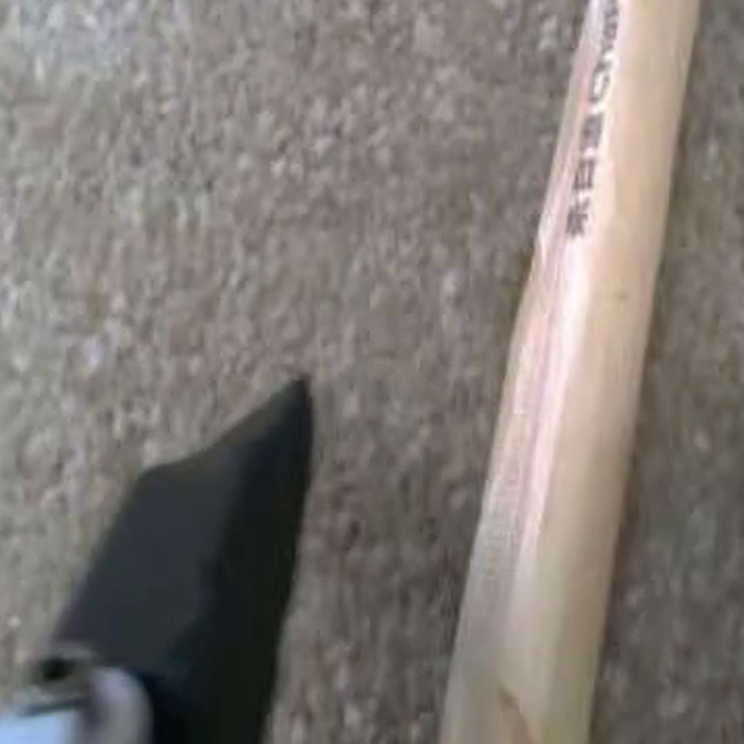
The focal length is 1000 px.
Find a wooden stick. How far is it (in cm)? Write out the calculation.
Location: (543, 560)
Edges: (503, 406), (632, 426)
Span in pixels = √((632 − 503)² + (426 − 406)²) = 131 px
Real span ≈ 1.5 cm
Distance = focal length × real span ÷ span in pixels = 1000 × 1.5 ÷ 131 = 11.5 cm
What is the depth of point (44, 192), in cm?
13.7
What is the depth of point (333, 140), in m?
0.132
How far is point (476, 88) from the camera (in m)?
0.130
